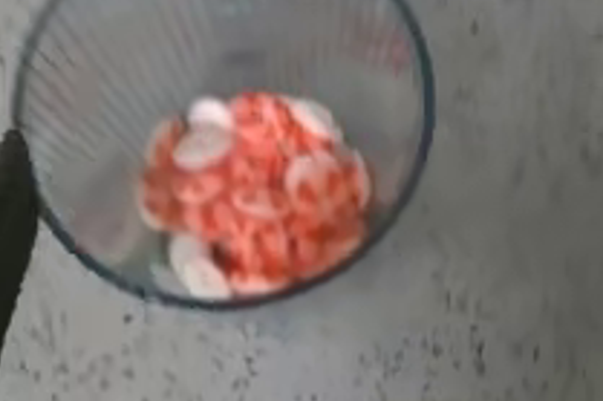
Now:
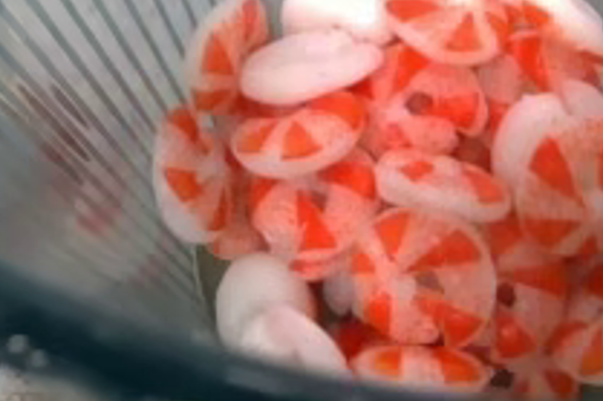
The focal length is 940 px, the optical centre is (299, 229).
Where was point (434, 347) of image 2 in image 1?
[263, 269]
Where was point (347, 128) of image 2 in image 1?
[220, 179]
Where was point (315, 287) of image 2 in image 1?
[211, 244]
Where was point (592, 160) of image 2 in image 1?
[323, 187]
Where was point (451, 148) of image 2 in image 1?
[266, 183]
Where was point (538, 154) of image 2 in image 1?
[300, 186]
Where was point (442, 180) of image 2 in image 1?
[260, 201]
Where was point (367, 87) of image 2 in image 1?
[228, 158]
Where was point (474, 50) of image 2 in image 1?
[274, 138]
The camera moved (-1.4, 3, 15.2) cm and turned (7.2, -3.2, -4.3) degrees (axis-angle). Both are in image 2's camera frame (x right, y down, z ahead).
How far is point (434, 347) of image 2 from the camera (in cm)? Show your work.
In image 1: (263, 269)
Lens distortion: small
With the camera's turn undone = (263, 269) rotated by (-7.2, 3.2, 4.3) degrees = (308, 388)
Disparity in x = 308 - 434 = -126 px
Pixels from centre = 308 - 299 = 9 px
Depth = (focal length * move right - pixels from centre * move ahead) / disparity = (940 * (-1.4) - 9 * 15.2) / (-126) = (-1316 - 136.8) / (-126) = -1452.8 / (-126) = 11.5 cm
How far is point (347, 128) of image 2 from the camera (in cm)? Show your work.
In image 1: (220, 179)
Lens distortion: small
With the camera's turn undone = (220, 179) rotated by (-7.2, 3.2, 4.3) degrees = (272, 293)
Disparity in y = 293 - 128 = 165 px
Pixels from centre = 293 - 229 = 64 px
Depth = (focal length * move down - pixels from centre * move ahead) / disparity = (940 * 3 - 64 * 15.2) / 165 = (2820 - 972.8) / 165 = 1847.2 / 165 = 11.2 cm
